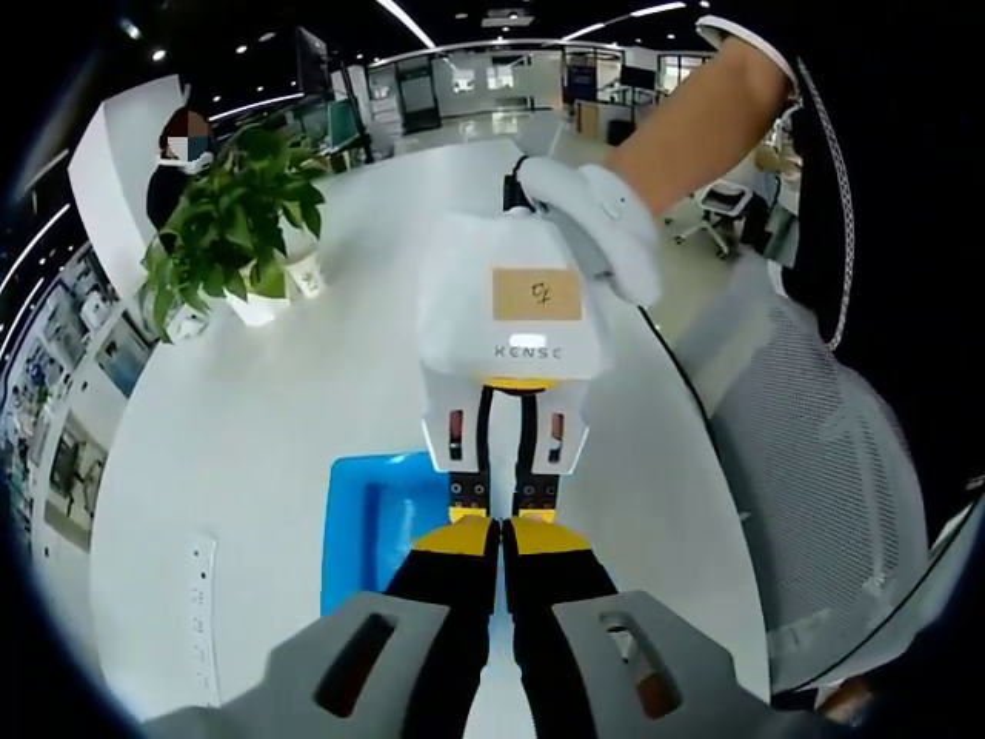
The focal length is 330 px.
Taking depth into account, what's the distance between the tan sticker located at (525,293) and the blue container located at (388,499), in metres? 0.26
